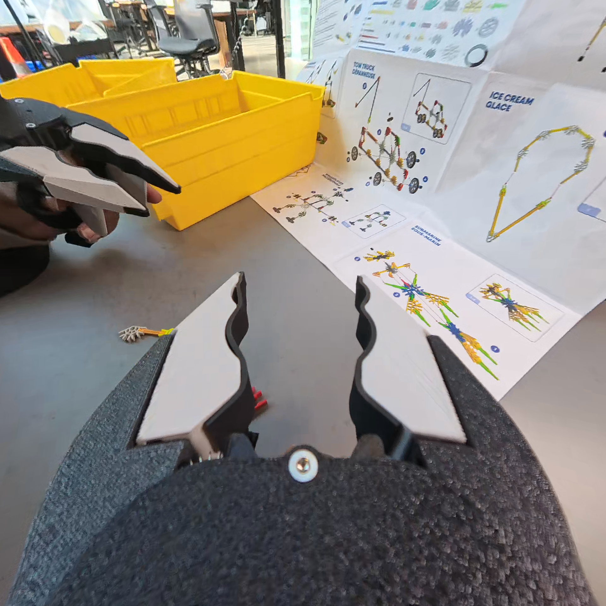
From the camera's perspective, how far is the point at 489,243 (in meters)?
0.27

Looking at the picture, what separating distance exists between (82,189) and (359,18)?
1.249ft

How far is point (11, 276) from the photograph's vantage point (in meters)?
0.26

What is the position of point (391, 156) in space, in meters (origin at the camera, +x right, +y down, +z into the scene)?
(0.117, -0.194, 0.336)

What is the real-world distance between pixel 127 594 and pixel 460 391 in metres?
0.08

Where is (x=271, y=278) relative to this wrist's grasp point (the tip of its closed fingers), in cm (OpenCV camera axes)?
(-3.4, -1.1, 11.7)

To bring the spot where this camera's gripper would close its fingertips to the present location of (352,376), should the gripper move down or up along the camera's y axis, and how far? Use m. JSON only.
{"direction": "down", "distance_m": 0.072}

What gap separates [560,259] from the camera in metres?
0.23

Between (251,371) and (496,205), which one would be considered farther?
(496,205)

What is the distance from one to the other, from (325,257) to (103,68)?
719 mm

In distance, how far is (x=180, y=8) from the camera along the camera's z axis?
8.676 ft

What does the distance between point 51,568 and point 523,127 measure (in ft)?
1.20

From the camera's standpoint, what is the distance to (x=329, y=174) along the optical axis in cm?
41.5

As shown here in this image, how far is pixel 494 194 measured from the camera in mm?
259

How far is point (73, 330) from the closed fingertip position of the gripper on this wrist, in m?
0.23

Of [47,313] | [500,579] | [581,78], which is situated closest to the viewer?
[500,579]

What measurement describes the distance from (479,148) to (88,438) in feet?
1.17

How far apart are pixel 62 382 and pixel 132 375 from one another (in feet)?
0.63

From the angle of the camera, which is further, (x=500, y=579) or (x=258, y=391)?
(x=258, y=391)

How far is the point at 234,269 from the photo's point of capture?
0.28 metres

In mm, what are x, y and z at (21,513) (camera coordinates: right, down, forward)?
(-165, 123, 149)

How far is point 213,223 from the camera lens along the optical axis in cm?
33.6

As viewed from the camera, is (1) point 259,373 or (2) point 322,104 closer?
(1) point 259,373

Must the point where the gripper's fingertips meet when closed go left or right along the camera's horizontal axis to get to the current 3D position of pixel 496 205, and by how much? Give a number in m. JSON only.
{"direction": "right", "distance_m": 0.197}

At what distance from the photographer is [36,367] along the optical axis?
20.9 centimetres

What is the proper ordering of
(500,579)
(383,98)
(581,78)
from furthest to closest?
(383,98) → (581,78) → (500,579)

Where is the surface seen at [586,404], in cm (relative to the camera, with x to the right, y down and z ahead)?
(20.2, 7.2, 18.1)
